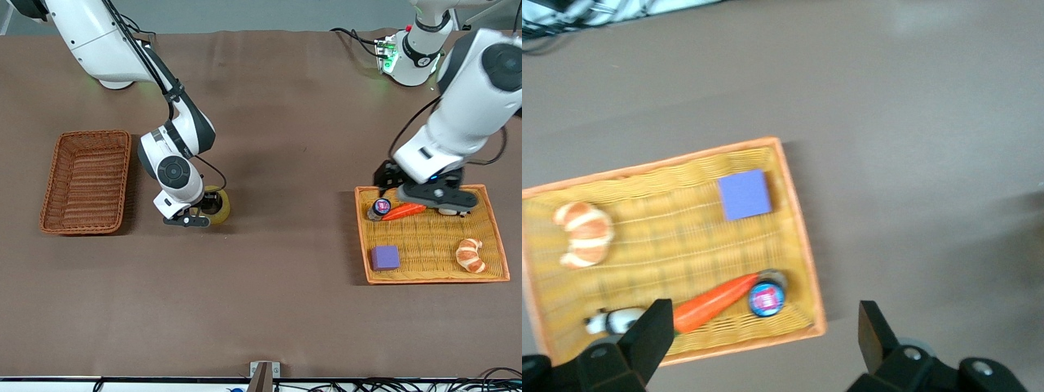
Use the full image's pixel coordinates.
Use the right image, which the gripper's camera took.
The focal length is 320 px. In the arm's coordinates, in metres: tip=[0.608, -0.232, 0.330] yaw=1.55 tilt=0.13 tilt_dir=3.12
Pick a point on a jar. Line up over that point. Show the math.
Jar: pixel (765, 299)
Going straight down, the gripper lands at: (779, 249)
Offset right in the picture: about -0.017 m
Offset up in the picture: about -0.056 m
Picture right, in the arm's axes = (cos(yaw), sin(yaw)) = (cos(1.55), sin(1.55)) = (0.021, 1.000)
Picture up, in the arm's axes = (-sin(yaw), cos(yaw)) = (-1.000, 0.021)
Move = offset right * picture right + offset up * picture up = -0.017 * (0.021, 1.000) + (-0.056) * (-1.000, 0.021) = (0.056, -0.018) m
New position = tip + move = (0.608, -0.232) + (0.056, -0.018) = (0.664, -0.250) m
Distance to move = sqrt(0.056^2 + (-0.018)^2) = 0.059 m
Lined up already (within 0.02 m)? 0.059 >= 0.02, so no
